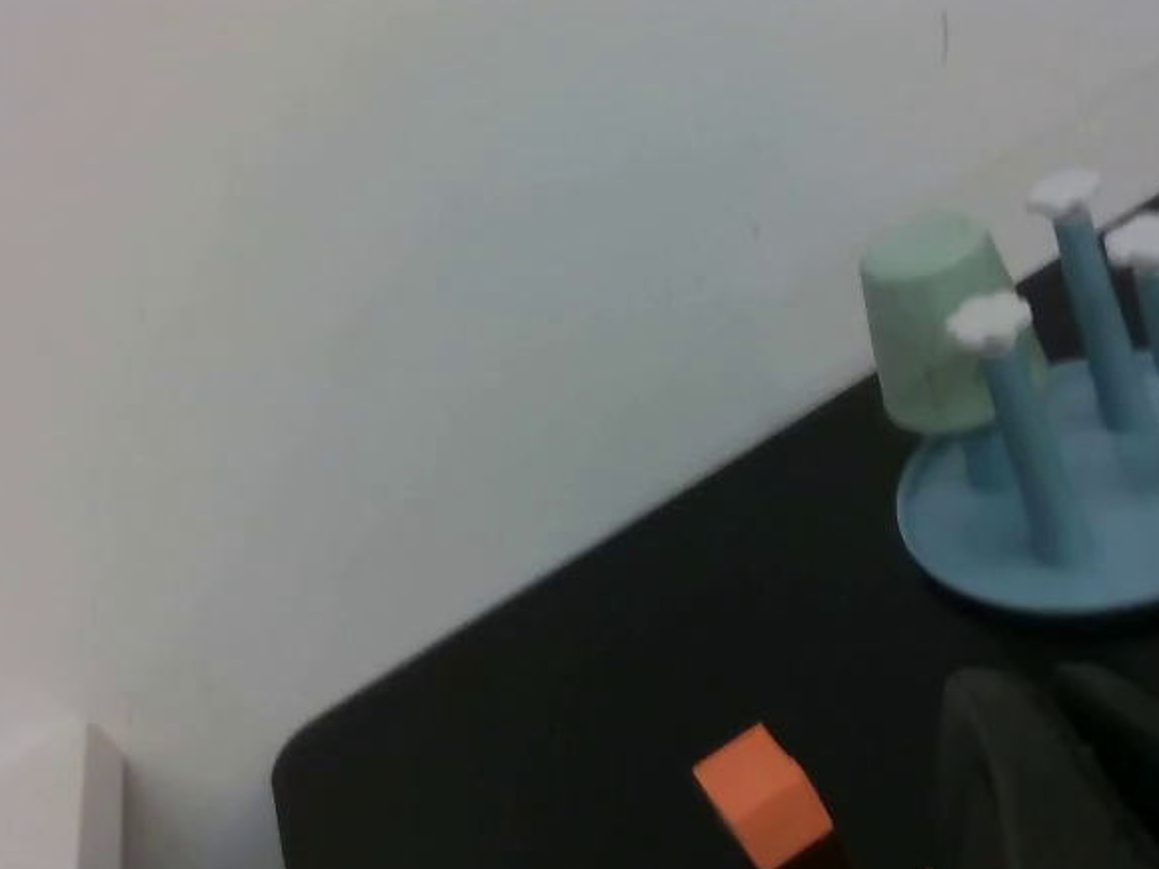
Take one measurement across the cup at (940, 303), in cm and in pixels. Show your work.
Real size ≈ 11.2 cm
Endpoints: (926, 213), (962, 432)
Apparent size = √((962 - 926)² + (432 - 213)²) = 222 px
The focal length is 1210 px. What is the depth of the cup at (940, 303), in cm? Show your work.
Distance = focal length · real size / apparent size = 1210 · 11.2 / 222 = 61.0 cm
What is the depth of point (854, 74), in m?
0.729
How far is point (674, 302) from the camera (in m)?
0.756
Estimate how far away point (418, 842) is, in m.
0.643
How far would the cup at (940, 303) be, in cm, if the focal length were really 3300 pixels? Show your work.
Distance = focal length · real size / apparent size = 3300 · 11.2 / 222 = 166.5 cm
